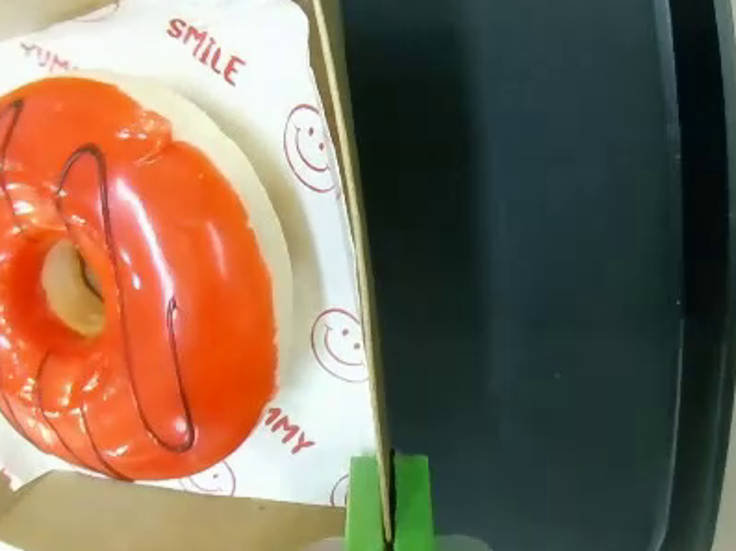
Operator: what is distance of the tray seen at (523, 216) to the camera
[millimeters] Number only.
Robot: 181
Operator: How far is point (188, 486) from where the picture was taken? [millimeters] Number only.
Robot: 165
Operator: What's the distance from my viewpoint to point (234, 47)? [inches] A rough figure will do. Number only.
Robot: 5
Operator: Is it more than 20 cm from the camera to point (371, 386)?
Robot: no
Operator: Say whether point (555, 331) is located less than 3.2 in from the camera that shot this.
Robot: no
